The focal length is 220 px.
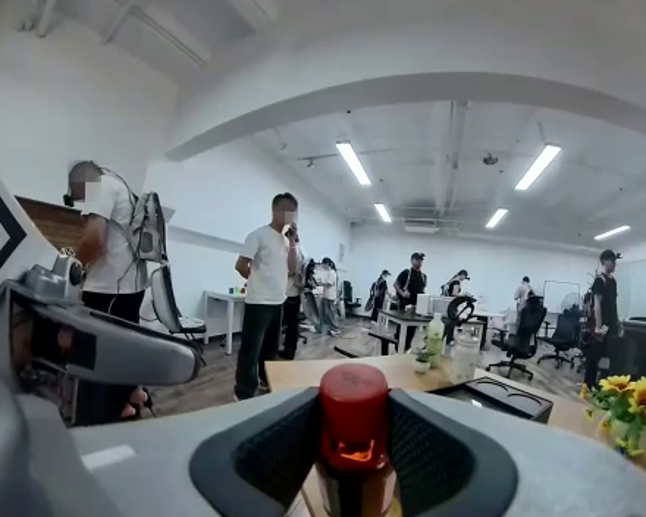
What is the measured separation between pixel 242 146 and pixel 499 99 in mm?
3481

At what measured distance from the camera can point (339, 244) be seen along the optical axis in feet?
20.470

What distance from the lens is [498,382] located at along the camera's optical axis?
41.1 centimetres

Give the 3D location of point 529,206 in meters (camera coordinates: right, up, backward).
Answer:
(5.060, 1.473, -4.117)

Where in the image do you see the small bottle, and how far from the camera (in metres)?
(354, 447), 0.080 metres

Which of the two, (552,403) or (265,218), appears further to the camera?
(265,218)

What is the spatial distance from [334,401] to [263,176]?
4.164m

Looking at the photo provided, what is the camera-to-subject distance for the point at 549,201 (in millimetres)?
3573

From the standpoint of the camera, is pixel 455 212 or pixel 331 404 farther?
pixel 455 212

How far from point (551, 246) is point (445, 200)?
322.2cm

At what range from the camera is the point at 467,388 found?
0.409 m

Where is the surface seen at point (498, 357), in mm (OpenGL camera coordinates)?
(3019, -1699, -2885)

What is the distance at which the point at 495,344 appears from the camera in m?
2.259

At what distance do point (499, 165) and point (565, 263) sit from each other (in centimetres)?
357.7

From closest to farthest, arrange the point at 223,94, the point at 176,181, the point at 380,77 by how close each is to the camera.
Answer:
the point at 380,77
the point at 223,94
the point at 176,181

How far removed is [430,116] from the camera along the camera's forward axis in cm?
263.9

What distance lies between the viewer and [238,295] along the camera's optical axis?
298.6 cm

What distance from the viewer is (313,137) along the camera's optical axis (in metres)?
3.560
